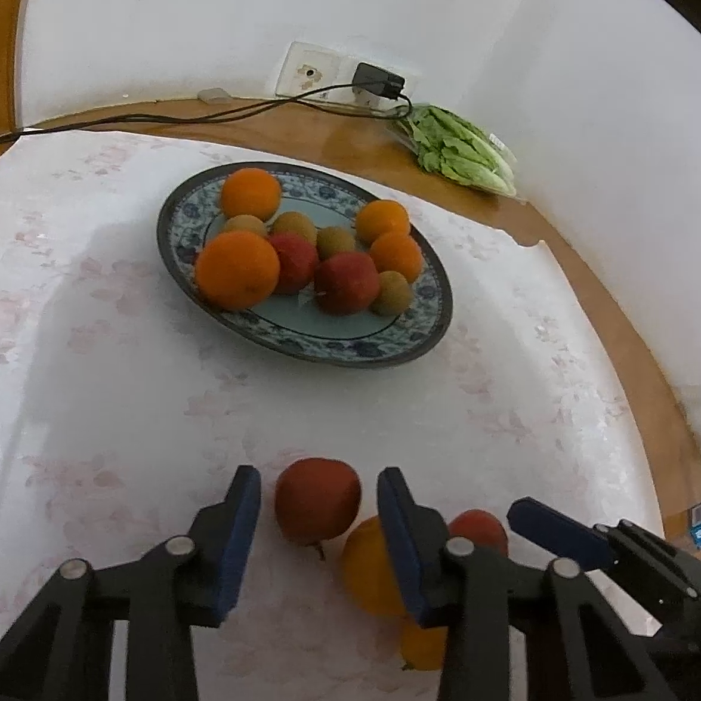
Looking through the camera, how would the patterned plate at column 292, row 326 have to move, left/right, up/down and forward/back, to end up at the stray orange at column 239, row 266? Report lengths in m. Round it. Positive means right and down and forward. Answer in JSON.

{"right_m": -0.02, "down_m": -0.02, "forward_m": -0.03}

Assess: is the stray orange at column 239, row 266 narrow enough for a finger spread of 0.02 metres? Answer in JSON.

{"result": false}

